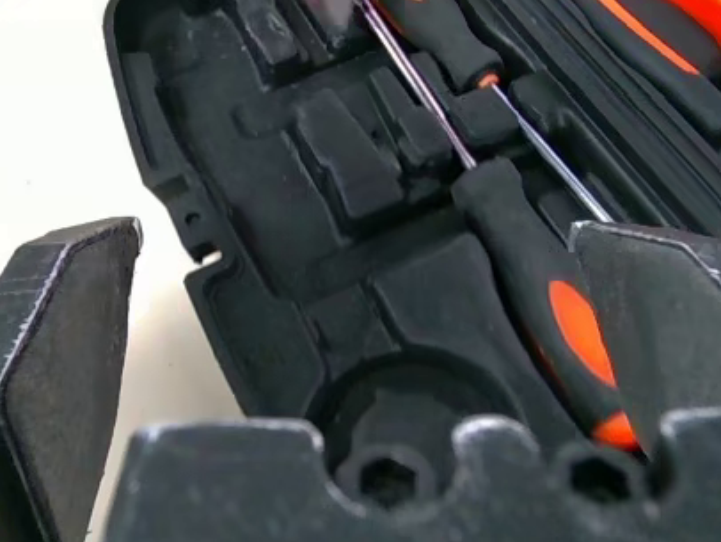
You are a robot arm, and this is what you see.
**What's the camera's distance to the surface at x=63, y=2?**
292 mm

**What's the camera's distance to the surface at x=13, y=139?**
261 mm

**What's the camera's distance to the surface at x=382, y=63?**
253 mm

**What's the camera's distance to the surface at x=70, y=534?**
69 mm

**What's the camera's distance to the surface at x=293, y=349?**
200 mm

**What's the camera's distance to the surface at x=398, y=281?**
205 mm

